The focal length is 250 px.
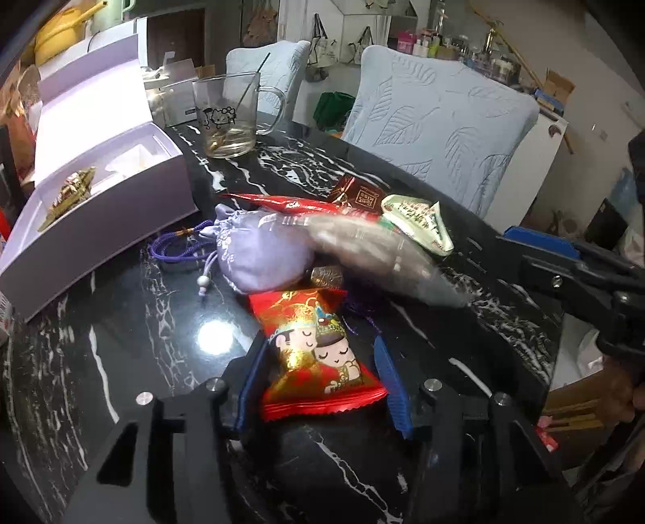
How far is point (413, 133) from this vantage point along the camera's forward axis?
45.5cm

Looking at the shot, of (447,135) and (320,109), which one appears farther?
(320,109)

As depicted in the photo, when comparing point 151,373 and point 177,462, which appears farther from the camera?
point 151,373

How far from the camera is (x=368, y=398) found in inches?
3.53

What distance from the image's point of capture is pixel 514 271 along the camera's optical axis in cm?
8.4

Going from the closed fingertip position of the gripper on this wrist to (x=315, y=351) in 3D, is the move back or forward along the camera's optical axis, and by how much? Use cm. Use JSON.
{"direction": "back", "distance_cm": 3.7}

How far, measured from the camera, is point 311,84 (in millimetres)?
1653

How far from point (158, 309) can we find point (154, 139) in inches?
11.66

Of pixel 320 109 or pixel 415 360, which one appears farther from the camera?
pixel 320 109

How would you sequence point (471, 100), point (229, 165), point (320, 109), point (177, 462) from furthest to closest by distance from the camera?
1. point (320, 109)
2. point (471, 100)
3. point (229, 165)
4. point (177, 462)

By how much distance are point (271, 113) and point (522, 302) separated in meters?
0.712

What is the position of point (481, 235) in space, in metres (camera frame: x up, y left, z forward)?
(0.038, -0.164, 0.212)

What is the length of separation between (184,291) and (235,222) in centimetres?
5.6

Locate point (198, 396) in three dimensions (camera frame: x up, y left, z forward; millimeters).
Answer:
(-40, 40, 67)

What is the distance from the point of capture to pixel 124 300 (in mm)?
132

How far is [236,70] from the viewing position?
0.631m

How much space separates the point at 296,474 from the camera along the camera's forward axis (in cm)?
8.3

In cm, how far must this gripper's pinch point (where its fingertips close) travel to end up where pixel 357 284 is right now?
4.4

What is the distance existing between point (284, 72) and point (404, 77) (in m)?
0.322

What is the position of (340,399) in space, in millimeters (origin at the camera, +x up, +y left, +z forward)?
(-50, -8, 89)

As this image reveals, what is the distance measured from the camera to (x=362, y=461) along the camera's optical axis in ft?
0.292

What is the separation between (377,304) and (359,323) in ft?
0.058

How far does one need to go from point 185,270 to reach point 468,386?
7.71 inches

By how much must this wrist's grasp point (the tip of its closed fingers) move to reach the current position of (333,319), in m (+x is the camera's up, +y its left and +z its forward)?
(0.014, -0.006, -0.024)

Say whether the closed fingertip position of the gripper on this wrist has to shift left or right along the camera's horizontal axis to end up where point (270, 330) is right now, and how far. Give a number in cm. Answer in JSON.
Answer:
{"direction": "left", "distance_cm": 2.2}

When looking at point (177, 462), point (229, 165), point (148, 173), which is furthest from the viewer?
point (229, 165)

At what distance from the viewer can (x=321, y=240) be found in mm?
123
